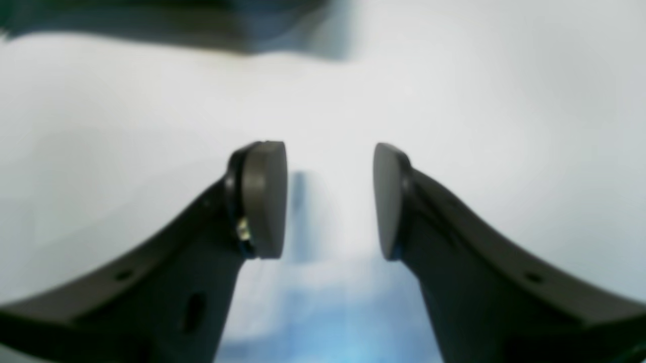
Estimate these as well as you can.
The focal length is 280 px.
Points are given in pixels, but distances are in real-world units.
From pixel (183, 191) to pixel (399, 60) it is 14 cm.
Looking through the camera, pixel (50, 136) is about 12 cm away.
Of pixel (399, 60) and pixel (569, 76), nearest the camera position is pixel (399, 60).
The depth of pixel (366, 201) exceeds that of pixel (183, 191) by 3 cm.
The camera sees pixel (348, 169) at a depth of 16 cm.
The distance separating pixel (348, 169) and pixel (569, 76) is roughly 17 cm.
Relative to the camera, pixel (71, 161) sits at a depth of 12 cm.
